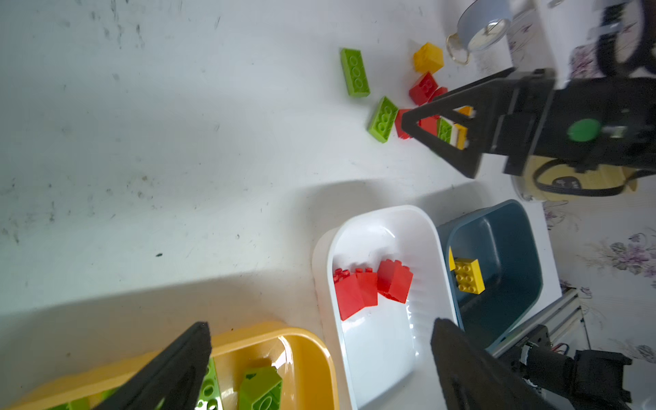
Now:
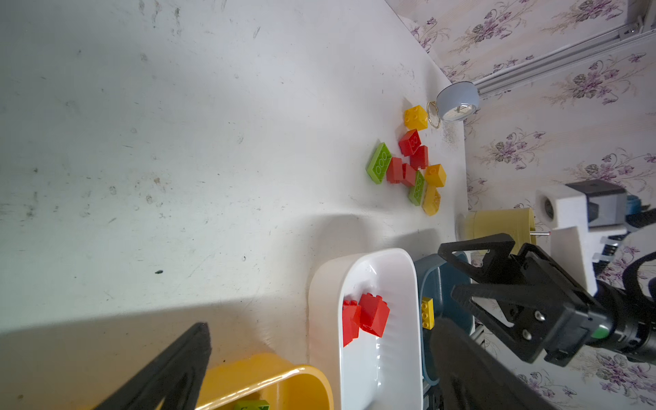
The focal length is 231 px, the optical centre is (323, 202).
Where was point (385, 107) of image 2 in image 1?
[384, 57]
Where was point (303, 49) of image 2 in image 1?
[271, 23]
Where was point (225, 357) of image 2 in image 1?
[232, 326]
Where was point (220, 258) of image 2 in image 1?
[214, 238]
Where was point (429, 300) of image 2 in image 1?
[473, 262]
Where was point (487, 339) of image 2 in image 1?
[585, 304]
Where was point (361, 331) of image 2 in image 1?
[383, 299]
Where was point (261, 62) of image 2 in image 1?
[227, 49]
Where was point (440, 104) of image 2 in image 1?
[463, 33]
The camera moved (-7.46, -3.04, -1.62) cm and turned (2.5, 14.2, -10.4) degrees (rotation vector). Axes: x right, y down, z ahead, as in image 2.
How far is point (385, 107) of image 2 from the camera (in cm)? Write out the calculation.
In image 1: (384, 57)
Lens distortion: small, but non-square pixels can throw off triangulation
Depth by eye: about 43.1 cm
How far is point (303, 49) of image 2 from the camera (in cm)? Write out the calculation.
In image 1: (271, 23)
Lens distortion: small, but non-square pixels can throw off triangulation
Depth by eye: about 30.3 cm
